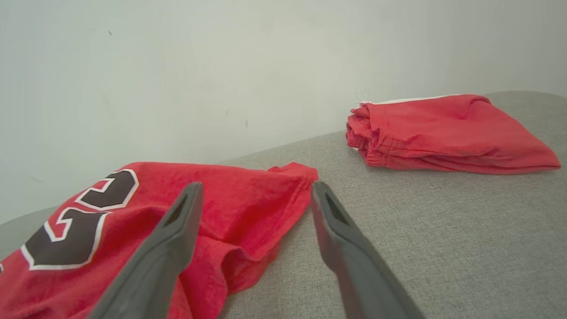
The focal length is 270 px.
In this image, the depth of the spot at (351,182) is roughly 0.28 metres.
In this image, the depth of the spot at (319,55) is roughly 0.48 metres.
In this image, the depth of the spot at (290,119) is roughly 0.54 metres.
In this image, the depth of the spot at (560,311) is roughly 0.14 metres.
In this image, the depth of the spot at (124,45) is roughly 0.47 metres.
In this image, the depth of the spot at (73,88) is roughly 0.51 metres.
